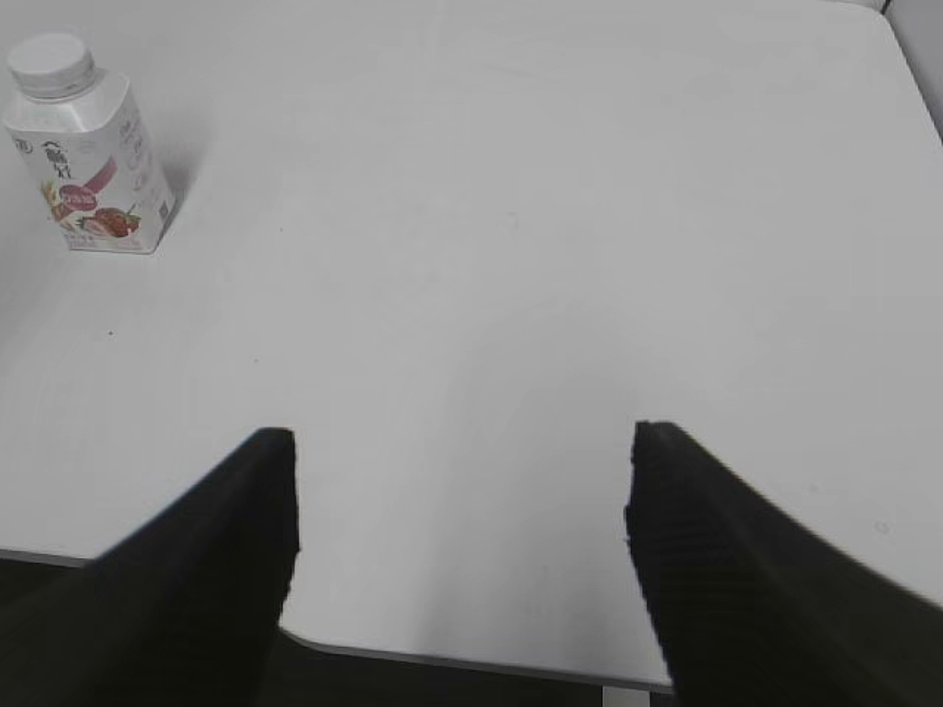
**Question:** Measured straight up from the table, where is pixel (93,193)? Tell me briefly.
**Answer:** It's 0.055 metres up.

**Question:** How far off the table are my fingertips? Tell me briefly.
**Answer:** The tips are 0.235 metres up.

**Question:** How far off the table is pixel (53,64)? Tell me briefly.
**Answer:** It's 0.122 metres up.

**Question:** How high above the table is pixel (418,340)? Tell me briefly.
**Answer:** Its height is 0.000 metres.

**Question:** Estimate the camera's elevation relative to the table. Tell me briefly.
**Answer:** The camera is at 0.348 metres.

